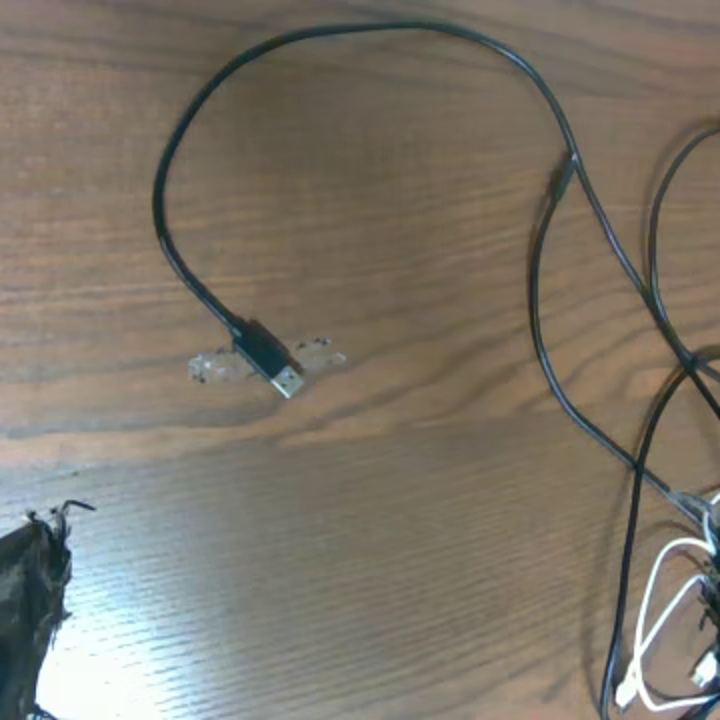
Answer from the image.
Measured along the approach axis, the fingertips are short of the USB plug located at [257, 343] by 23.3 centimeters.
The side offset from the fingertips to the USB plug located at [257, 343] works out to 6.1 centimeters left.
